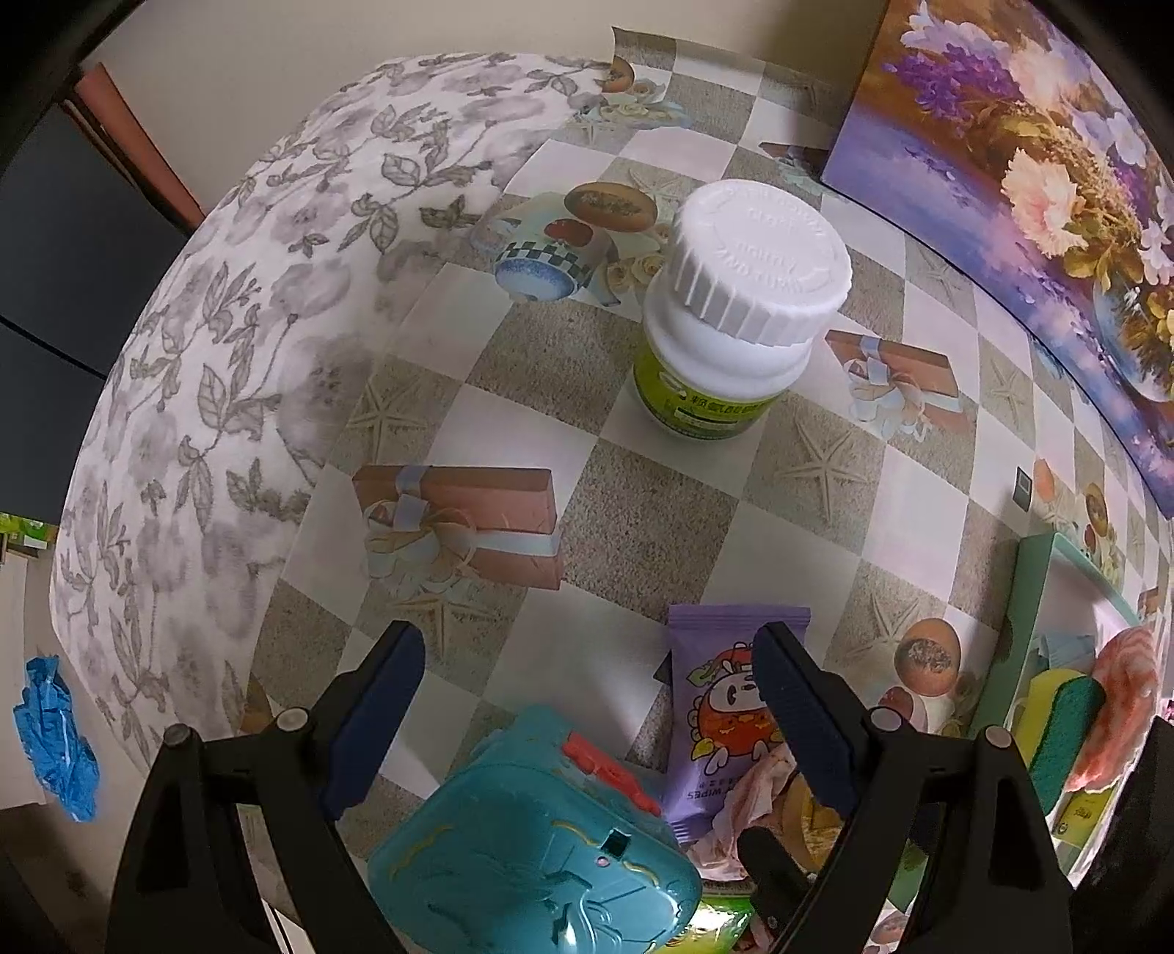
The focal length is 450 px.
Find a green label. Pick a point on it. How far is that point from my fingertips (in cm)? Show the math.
Where the fingertips would meet: at (584, 621), depth ≈ 13.1 cm
Green label: at (682, 409), depth ≈ 15.3 cm
Forward = object depth - fingertip depth = 15.3 - 13.1 = 2.2 cm
Right of the fingertips ≈ 3.4 cm
Down from the fingertips ≈ -6.8 cm
Total distance = √(forward² + right² + down²) = √(2.2² + 3.4² + (-6.8)²) = 7.9 cm
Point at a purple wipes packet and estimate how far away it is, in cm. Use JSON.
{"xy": [723, 726], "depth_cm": 15.1}
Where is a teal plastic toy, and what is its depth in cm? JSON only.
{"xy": [540, 849], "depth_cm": 8.5}
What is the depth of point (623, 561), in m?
0.18
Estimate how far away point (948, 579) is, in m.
0.17
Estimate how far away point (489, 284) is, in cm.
20.6
